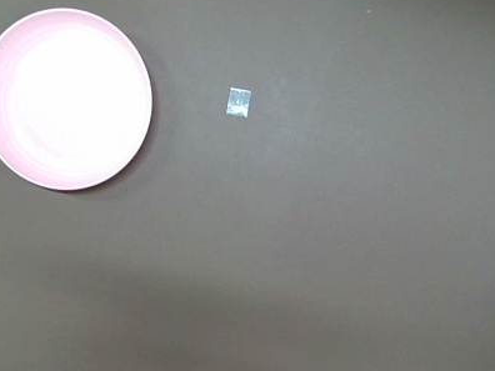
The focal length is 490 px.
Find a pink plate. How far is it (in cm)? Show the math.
Location: (64, 90)
Edge pixels: (65, 9), (65, 189)
Apparent size = 189 - 9 = 180 px
Physical size: about 19.6 cm
Distance = focal length * physical size / apparent size = 490 * 19.6 / 180 = 53.4 cm
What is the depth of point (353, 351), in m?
0.583
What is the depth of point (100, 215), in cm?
57.6
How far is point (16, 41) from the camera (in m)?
0.540
